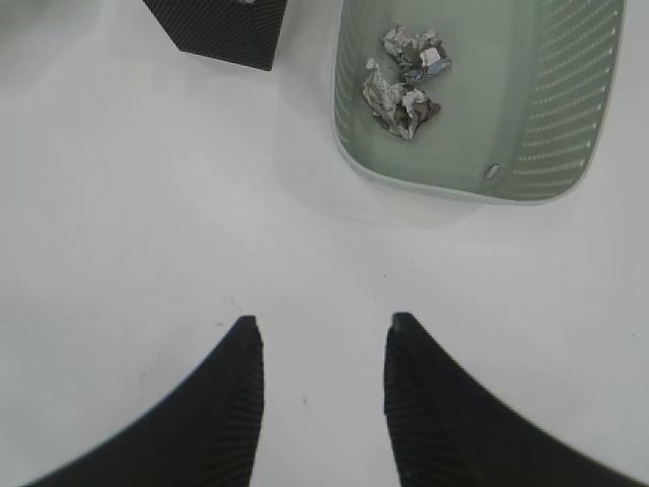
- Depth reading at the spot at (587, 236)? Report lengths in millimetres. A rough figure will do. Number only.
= 366
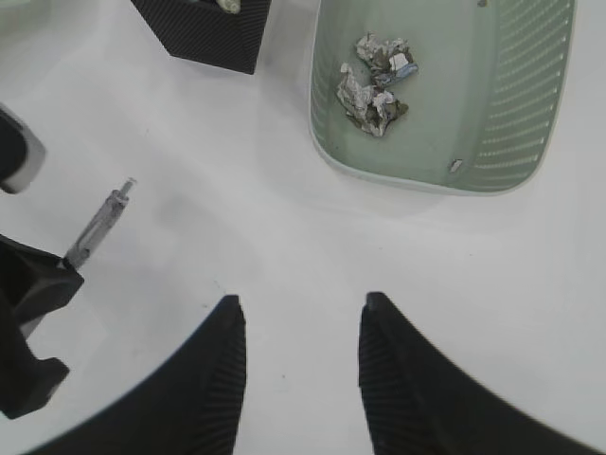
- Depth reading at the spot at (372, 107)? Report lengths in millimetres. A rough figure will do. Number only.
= 359
